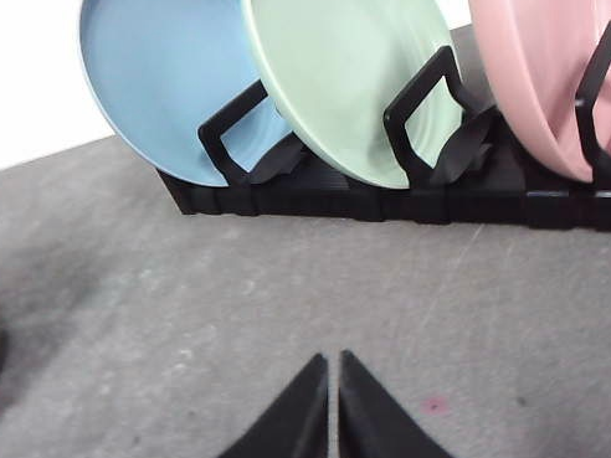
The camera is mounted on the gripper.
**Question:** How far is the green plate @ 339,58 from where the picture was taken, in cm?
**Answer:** Approximately 38.7 cm

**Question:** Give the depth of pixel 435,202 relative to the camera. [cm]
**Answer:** Approximately 35.4 cm

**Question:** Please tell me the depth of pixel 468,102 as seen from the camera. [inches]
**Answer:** Approximately 16.3 in

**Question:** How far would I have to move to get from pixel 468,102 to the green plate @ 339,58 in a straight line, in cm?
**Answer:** Approximately 10.3 cm

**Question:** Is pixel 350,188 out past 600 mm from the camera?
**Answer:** No

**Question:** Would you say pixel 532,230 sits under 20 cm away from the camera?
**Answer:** No

